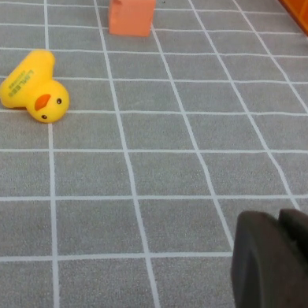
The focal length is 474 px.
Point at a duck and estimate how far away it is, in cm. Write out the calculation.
Pixel: (35, 89)
Edges: (15, 68), (64, 113)
Size in the image = √((64 - 15)² + (113 - 68)²) = 67 px
Physical size ≈ 4.4 cm
Depth = focal length · physical size / size in the image = 474 · 4.4 / 67 = 31.1 cm
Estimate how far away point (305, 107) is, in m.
0.369
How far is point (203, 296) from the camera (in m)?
0.241
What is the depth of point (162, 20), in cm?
45.9
